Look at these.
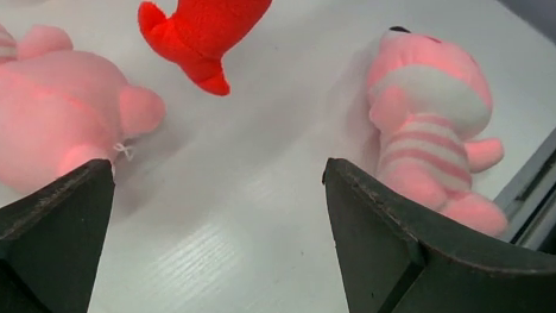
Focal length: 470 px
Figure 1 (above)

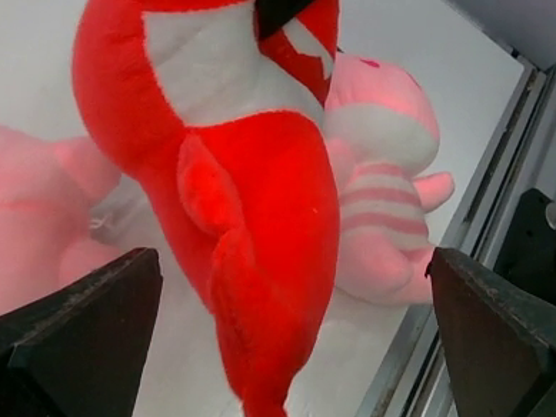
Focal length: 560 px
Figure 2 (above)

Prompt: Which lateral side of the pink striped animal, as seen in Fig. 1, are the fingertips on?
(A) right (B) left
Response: (B) left

